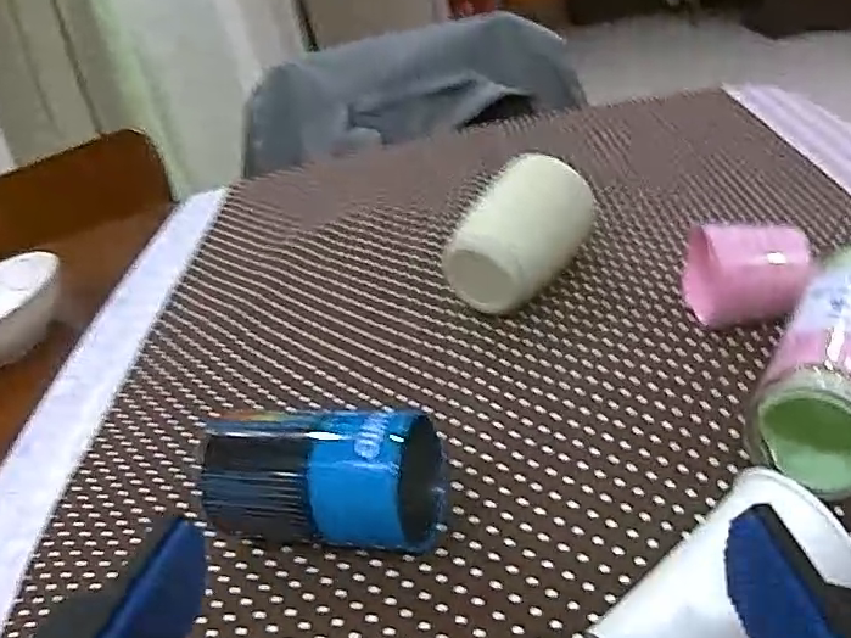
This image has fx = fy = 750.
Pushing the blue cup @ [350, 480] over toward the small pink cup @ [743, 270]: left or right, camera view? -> right
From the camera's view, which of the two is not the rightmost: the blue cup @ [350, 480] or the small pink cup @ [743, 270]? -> the blue cup
